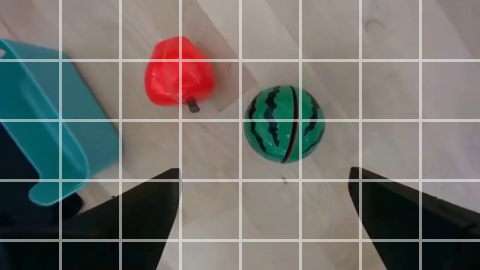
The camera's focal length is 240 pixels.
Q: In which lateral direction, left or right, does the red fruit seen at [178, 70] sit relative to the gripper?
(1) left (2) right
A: 1
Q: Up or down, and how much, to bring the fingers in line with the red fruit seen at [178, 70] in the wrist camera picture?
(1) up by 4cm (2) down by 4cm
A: 1
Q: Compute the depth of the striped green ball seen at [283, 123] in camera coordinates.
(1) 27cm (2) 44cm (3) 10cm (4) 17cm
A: 4
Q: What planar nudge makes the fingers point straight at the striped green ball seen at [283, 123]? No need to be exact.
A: right by 2cm, up by 1cm
